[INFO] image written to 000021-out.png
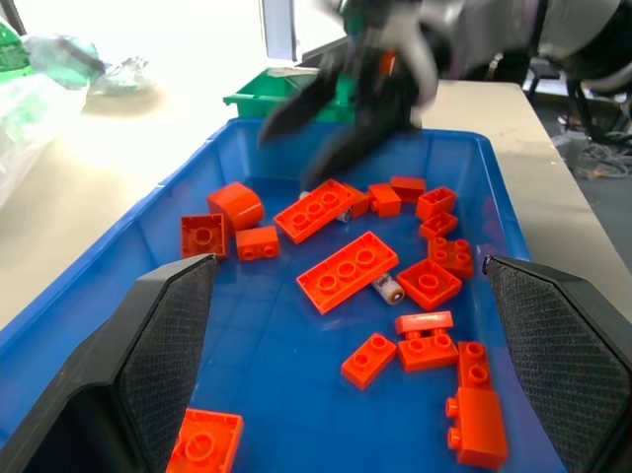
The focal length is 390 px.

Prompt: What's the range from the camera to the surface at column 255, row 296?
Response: Depth: 0.263 metres.

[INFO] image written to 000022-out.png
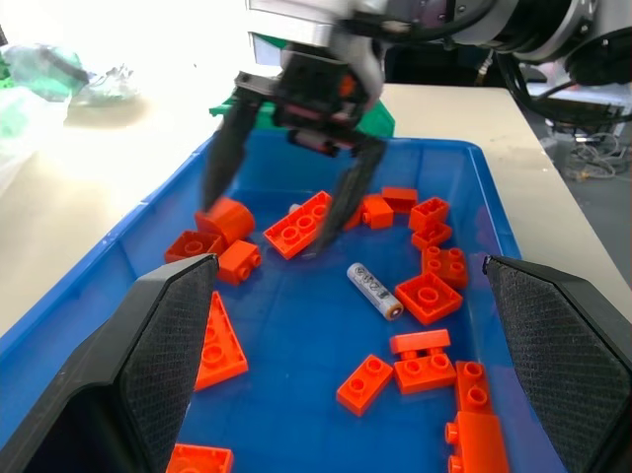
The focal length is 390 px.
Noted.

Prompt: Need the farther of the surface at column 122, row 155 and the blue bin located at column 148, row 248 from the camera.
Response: The surface at column 122, row 155 lies farther out.

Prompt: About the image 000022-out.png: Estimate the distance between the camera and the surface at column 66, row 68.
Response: That's 0.572 metres.

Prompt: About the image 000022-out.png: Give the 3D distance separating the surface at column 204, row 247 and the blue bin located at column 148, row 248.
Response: It comes to 0.040 metres.

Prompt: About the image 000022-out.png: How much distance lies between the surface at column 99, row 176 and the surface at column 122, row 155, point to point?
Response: About 0.054 metres.

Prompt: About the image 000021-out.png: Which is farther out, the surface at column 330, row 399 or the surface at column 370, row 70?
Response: That's the surface at column 370, row 70.

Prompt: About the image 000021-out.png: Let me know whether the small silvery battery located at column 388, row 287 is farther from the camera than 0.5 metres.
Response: no

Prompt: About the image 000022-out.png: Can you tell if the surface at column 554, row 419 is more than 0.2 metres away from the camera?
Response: no

